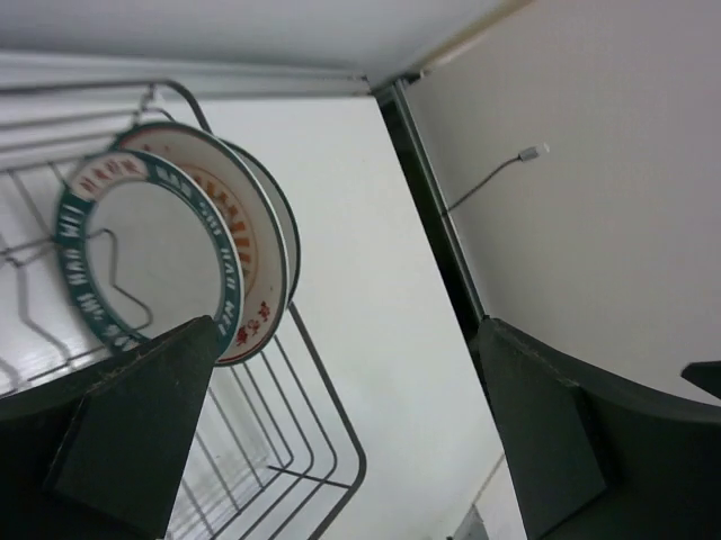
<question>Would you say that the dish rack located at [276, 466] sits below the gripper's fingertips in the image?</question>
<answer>yes</answer>
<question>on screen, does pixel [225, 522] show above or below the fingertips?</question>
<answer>below</answer>
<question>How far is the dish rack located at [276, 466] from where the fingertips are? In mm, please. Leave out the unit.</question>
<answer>392</answer>
